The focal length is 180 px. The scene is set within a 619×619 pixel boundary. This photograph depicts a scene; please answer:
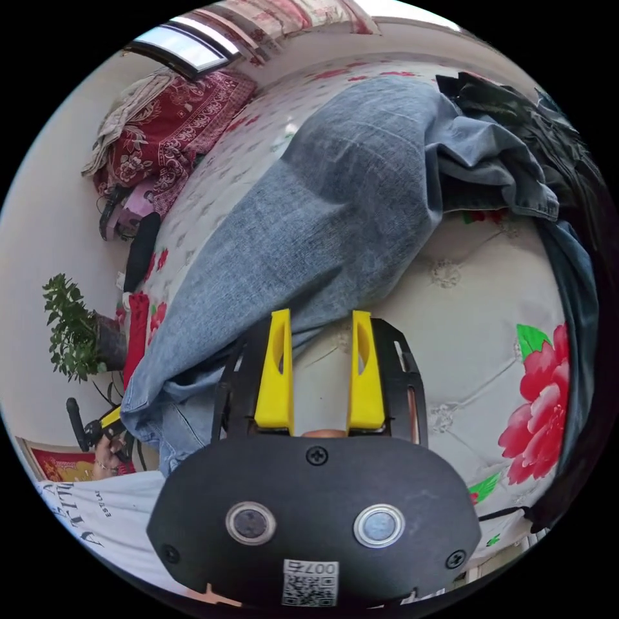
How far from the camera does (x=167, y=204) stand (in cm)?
56.8

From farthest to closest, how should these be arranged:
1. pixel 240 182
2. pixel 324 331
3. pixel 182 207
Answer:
pixel 182 207 > pixel 240 182 > pixel 324 331

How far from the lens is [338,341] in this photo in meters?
0.180

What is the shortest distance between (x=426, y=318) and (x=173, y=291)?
0.492 m

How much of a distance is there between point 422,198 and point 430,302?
0.311 ft

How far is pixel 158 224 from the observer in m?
0.558

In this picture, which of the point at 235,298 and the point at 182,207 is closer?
the point at 235,298

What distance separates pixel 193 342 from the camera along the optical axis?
17.5 cm

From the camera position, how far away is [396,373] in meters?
0.073

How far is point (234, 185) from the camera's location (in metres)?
0.338

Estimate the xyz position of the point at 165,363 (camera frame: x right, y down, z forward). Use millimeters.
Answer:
(-185, 60, 183)

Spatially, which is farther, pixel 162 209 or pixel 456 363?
pixel 162 209

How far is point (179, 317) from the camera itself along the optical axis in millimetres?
187

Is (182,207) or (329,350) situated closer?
(329,350)

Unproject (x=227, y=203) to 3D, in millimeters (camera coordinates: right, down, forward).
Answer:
(-182, -249, 329)

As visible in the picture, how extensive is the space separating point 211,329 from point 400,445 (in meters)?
0.185

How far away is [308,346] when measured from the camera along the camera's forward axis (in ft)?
0.634

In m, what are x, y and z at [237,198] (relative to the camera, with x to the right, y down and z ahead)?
(-0.152, -0.246, 0.315)

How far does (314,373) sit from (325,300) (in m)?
0.077

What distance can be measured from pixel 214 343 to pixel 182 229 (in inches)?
18.50

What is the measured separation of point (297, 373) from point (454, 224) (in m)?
0.240

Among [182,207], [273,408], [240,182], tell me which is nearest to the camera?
[273,408]

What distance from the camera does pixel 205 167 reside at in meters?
0.495
